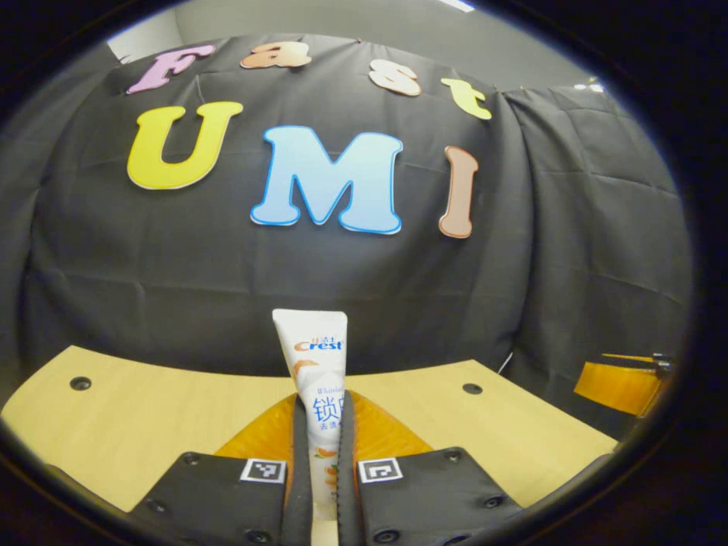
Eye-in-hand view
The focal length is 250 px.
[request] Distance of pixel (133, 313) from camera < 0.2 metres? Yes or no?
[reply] no
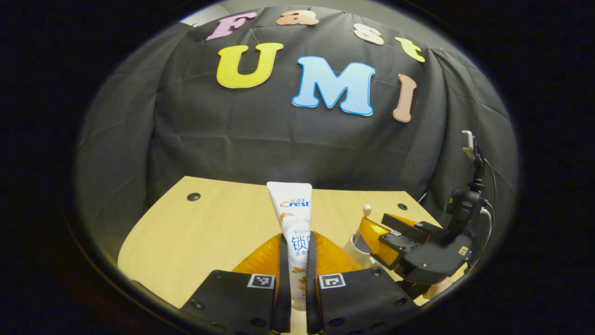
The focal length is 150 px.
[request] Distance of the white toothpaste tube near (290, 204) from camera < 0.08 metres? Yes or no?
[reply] no
